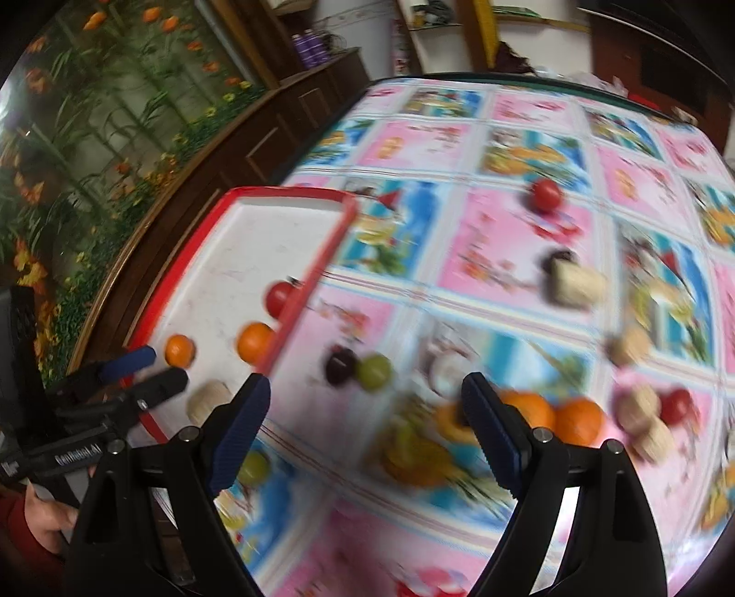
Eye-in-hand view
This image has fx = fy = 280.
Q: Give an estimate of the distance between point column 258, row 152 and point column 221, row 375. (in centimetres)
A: 111.0
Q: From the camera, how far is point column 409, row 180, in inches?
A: 11.2
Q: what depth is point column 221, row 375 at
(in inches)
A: 9.2
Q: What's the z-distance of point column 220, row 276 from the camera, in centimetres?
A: 29.8
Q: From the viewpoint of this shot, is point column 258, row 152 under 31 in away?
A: no
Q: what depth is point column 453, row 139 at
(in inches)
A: 11.9
